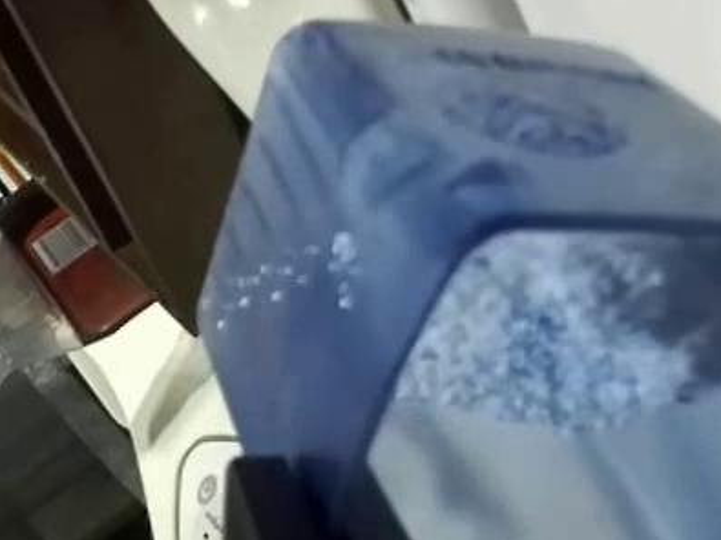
How much distance separates the camera from the translucent blue scoop near x=495, y=135?
Answer:
15.2 cm
Looking at this photo, what's the depth of the point at x=528, y=199?
Answer:
13.9 cm
Looking at this photo, is the point at x=586, y=484 farther from the camera than the point at x=714, y=24? Reply YES or NO.
Answer:
NO
Find the distance between the translucent blue scoop near x=495, y=135 and the point at x=720, y=66.
Answer:
11.9 cm
How far away does the point at x=641, y=179 sit from the point where this was shot?
Answer:
14.8 cm
depth check: the point at x=455, y=66 beyond the point at x=720, y=66? Reply YES or NO.
Answer:
NO
Tell me how far into the scene the point at x=313, y=221 sits, measured from the camera.
Answer:
16.1 cm
